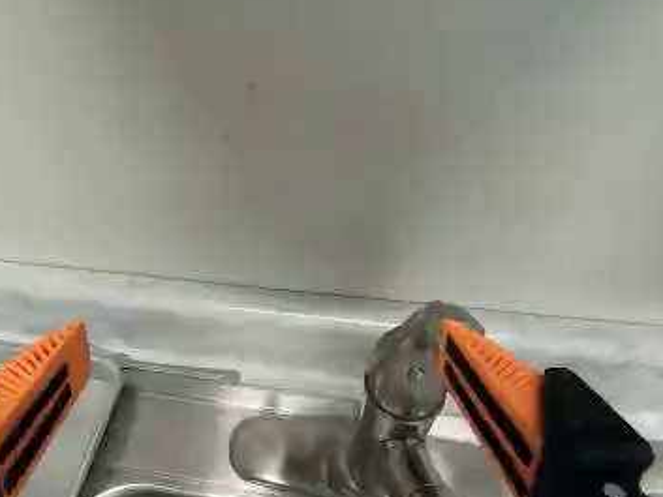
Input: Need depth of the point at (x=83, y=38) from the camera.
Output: 233 millimeters
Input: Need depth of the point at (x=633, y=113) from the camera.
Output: 256 millimeters
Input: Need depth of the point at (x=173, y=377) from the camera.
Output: 446 millimeters
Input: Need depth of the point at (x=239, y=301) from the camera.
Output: 406 millimeters
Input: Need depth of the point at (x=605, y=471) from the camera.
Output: 121 millimeters
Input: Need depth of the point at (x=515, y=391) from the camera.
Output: 145 millimeters
